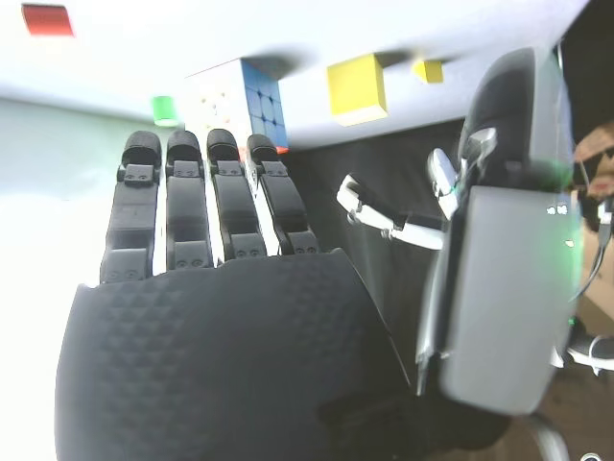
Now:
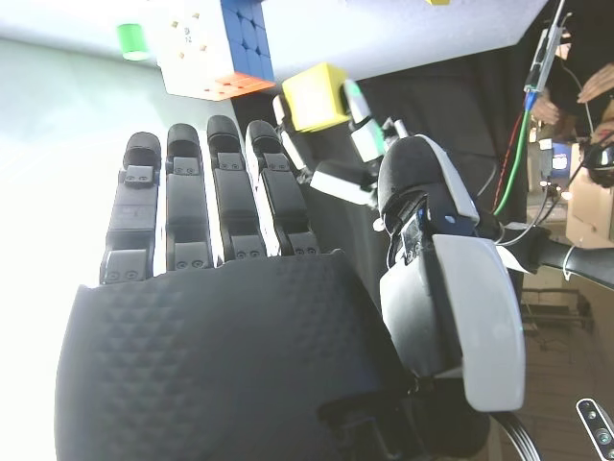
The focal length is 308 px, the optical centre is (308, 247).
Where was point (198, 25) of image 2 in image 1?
[223, 102]
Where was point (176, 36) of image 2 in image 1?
[203, 110]
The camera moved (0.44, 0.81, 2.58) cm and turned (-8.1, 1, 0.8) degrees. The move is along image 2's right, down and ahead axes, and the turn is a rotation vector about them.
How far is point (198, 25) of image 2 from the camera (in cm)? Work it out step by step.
Match in image 1: (223, 102)
Lens distortion: too large to triangulate
Estimated depth ~ 29.9 cm
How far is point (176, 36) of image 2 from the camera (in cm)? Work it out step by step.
Match in image 1: (203, 110)
Lens distortion: too large to triangulate
Estimated depth ~ 30.7 cm
